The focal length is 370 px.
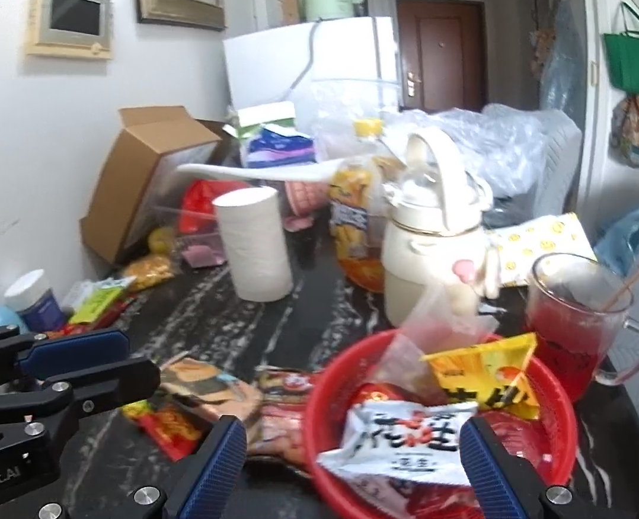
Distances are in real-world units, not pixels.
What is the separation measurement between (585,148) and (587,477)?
191.7cm

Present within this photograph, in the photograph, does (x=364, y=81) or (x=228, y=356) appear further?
(x=364, y=81)

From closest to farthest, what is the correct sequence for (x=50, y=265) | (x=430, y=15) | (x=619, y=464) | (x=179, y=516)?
(x=179, y=516) < (x=619, y=464) < (x=50, y=265) < (x=430, y=15)

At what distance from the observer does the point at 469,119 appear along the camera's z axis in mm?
772

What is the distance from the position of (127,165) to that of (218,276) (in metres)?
0.24

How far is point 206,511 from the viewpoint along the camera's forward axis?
73 millimetres

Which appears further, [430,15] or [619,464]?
[430,15]

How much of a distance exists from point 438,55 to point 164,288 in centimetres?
375.2

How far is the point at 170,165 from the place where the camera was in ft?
1.83

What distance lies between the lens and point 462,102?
3.39 metres

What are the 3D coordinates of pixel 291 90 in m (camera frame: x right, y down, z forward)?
(-0.091, -0.506, 1.009)

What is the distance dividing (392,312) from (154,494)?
300mm

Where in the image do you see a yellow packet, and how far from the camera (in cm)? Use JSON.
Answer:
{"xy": [485, 381], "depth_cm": 19.9}

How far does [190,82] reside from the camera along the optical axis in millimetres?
955

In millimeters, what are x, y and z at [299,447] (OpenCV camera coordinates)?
(-15, 123, 218)

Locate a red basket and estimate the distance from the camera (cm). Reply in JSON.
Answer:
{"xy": [550, 393], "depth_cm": 19.8}

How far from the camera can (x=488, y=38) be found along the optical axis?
292.0 cm

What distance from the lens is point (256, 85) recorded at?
3.356ft

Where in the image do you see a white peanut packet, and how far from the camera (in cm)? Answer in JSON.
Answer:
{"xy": [408, 441], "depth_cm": 17.8}

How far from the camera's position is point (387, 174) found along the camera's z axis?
1.220 feet
